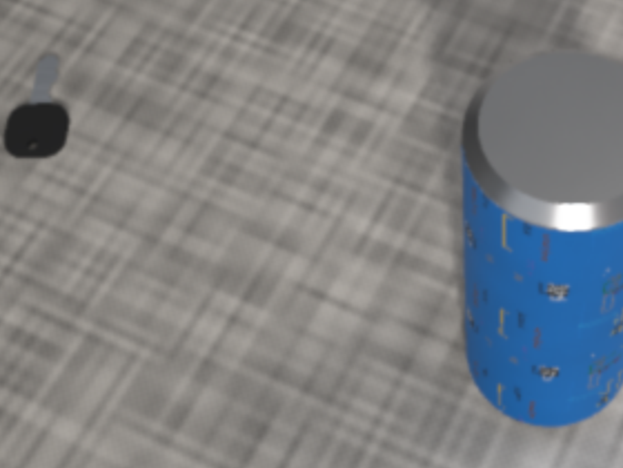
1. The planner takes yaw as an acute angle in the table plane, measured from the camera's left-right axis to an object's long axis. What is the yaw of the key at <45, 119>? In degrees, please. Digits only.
87
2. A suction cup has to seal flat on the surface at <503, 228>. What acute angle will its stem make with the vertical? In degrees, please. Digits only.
90
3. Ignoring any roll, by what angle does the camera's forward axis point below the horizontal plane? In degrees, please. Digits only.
60
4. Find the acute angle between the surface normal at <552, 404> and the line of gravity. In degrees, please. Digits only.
90
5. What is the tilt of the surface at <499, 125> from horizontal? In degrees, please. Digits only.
0
